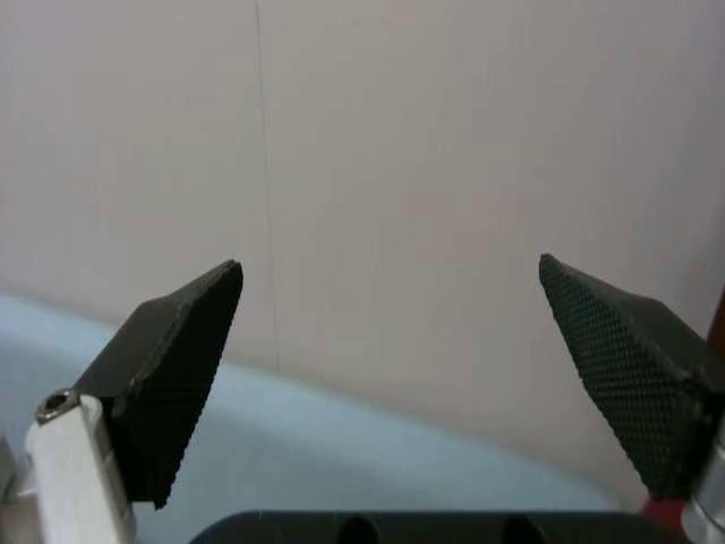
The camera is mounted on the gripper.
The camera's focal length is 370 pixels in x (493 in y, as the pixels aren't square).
From the surface at x=133, y=296, how far is the surface at x=184, y=270? Tell me briefly. The distance is about 6.3 inches.
What distance separates the surface at x=133, y=296 from the camera? Tell me briefly. Somewhere near 30.5 inches.
What's the z-distance of the surface at x=184, y=270 from the camera? Tell me briefly. Roughly 27.9 inches.
